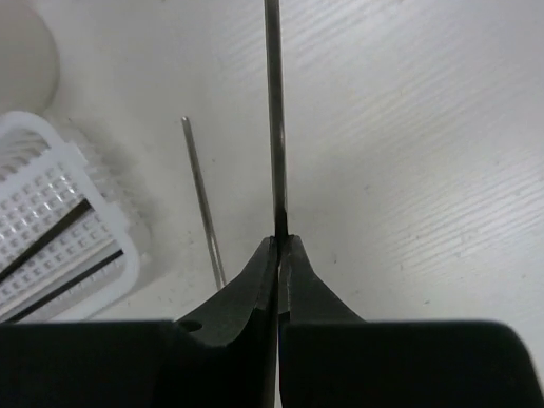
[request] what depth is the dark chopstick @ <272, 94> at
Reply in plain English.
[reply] 220 mm from the camera.
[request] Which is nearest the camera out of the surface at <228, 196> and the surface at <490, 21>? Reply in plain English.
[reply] That would be the surface at <490, 21>.
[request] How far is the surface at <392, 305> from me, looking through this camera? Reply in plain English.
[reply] The depth is 242 mm.
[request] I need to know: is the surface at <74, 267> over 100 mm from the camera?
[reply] yes
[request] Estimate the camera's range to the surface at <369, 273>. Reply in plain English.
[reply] It's 239 mm away.
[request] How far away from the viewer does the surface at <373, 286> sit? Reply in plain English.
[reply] 241 mm, roughly.
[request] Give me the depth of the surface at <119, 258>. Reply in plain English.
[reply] Approximately 260 mm.
